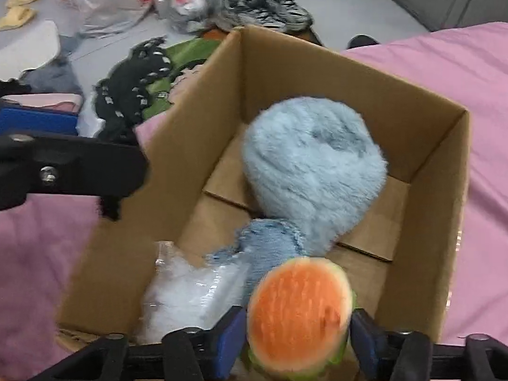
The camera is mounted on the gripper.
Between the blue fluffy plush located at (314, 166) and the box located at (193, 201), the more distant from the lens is the box.
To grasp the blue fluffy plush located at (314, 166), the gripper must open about eighty-three millimetres.
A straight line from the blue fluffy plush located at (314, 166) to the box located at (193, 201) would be ninety-four millimetres long.
